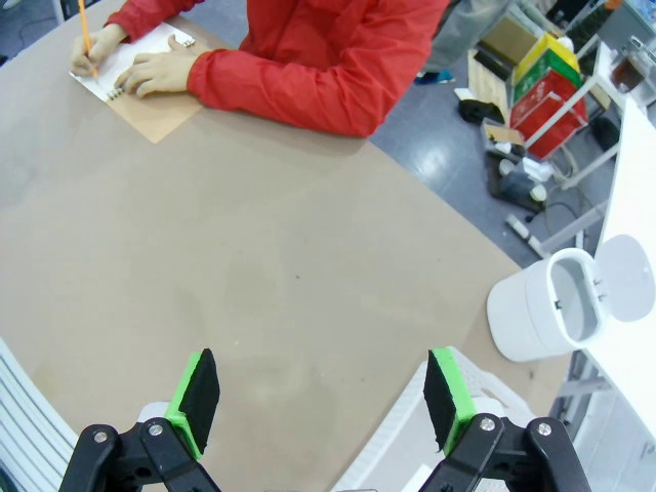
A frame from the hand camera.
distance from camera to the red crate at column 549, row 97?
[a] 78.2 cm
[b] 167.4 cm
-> [b] 167.4 cm
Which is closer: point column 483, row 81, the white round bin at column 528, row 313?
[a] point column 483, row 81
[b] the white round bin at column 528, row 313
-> [b] the white round bin at column 528, row 313
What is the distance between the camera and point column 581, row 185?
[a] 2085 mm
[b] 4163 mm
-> [a] 2085 mm
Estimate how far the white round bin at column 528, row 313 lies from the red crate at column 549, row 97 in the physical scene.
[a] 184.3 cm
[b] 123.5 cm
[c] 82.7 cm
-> [a] 184.3 cm
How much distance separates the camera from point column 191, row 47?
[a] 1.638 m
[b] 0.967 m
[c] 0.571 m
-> [c] 0.571 m
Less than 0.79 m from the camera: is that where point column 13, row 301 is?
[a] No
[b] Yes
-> [b] Yes
